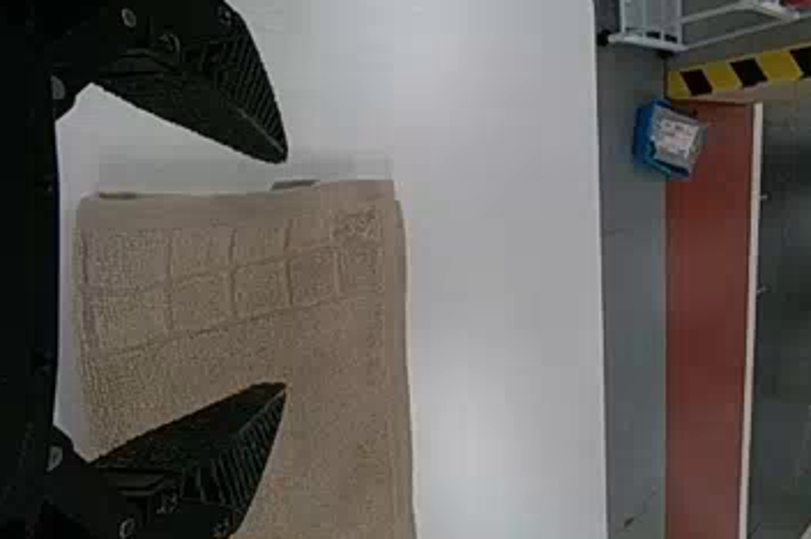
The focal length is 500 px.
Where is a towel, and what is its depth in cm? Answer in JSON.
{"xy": [335, 344], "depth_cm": 30.6}
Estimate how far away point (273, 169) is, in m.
0.27
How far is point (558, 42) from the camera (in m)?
0.41
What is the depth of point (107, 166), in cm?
22.6
